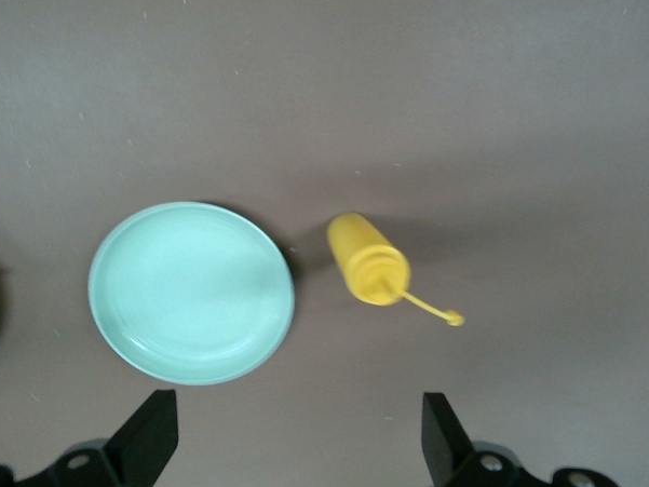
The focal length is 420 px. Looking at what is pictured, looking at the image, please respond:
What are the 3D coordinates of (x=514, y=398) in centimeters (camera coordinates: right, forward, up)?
(25.0, 54.0, -20.5)

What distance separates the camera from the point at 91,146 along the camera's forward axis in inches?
15.71

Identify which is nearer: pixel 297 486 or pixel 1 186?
pixel 1 186

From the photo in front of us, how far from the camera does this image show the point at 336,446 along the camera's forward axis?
0.529 meters

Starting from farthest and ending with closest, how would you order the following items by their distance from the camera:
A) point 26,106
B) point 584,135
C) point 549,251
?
1. point 549,251
2. point 584,135
3. point 26,106

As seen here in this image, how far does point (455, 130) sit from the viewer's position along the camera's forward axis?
433 millimetres

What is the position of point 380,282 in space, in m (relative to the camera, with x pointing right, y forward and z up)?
(0.041, 0.306, -0.028)

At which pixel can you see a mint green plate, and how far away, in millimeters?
(191, 293), 443 millimeters

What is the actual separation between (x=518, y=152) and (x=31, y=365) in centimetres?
57.5

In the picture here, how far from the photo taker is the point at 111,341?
0.428 m

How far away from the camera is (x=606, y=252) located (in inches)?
19.40

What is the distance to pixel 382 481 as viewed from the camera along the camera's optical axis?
0.555 m

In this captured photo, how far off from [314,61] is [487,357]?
400mm

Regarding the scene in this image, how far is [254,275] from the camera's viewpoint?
0.443 metres

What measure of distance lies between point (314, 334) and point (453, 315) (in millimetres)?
186

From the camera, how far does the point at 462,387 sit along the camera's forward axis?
0.525 m

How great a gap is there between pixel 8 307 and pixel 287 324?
28.9cm

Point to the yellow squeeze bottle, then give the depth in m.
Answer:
[367,259], 0.311 m

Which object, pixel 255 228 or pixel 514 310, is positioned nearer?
pixel 255 228
